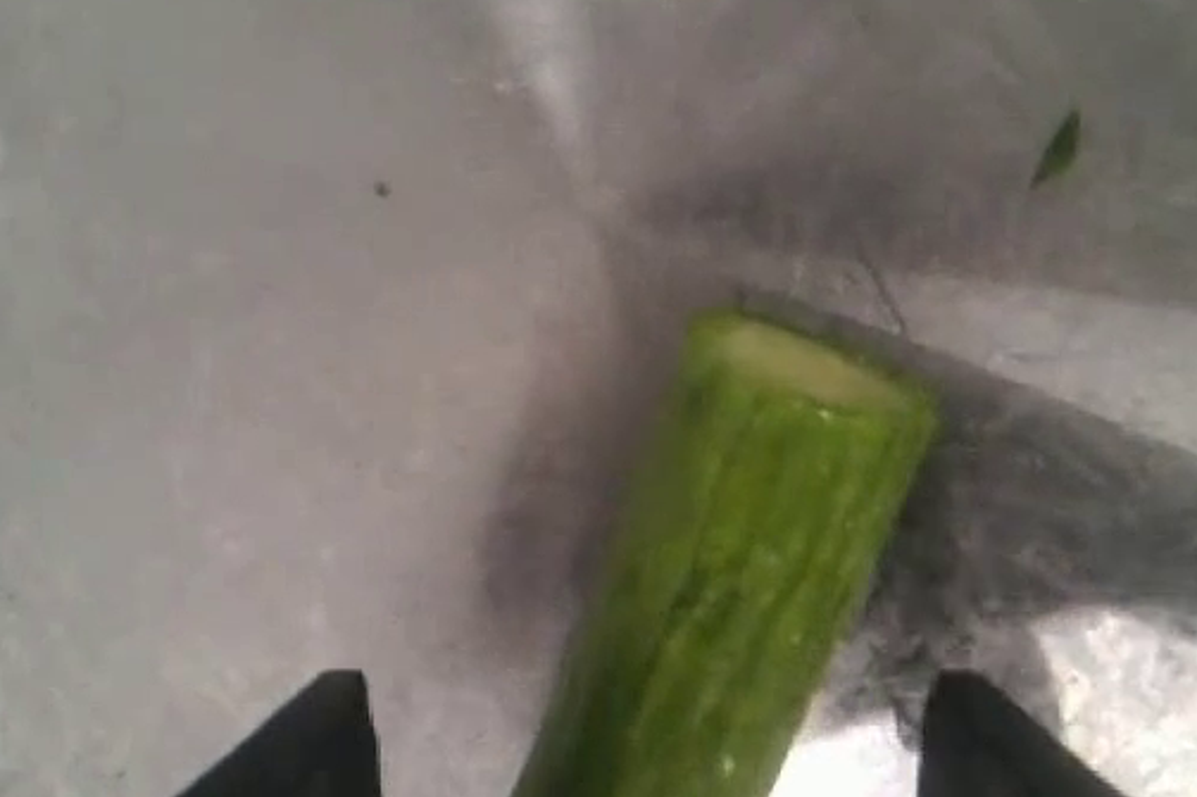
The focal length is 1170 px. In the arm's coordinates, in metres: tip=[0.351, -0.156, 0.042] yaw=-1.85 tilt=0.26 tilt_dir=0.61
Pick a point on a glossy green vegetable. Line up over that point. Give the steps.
Glossy green vegetable: at (700, 688)
Going straight down, the gripper lands at: (651, 756)
Offset right in the image ≈ 0.006 m
Offset up in the image ≈ 0.011 m
Image right, in the arm's axes = (cos(yaw), sin(yaw)) = (cos(-1.85), sin(-1.85)) = (-0.276, -0.961)
Image up, in the arm's axes = (-sin(yaw), cos(yaw)) = (0.961, -0.276)
Move = offset right * image right + offset up * image up = 0.006 * (-0.276, -0.961) + 0.011 * (0.961, -0.276) = (0.009, -0.009) m
New position = tip + move = (0.351, -0.156) + (0.009, -0.009) = (0.360, -0.165) m
Length of the move = sqrt(0.009^2 + (-0.009)^2) = 0.013 m
Lined up before the move (within 0.02 m)? 0.013 < 0.02, so yes
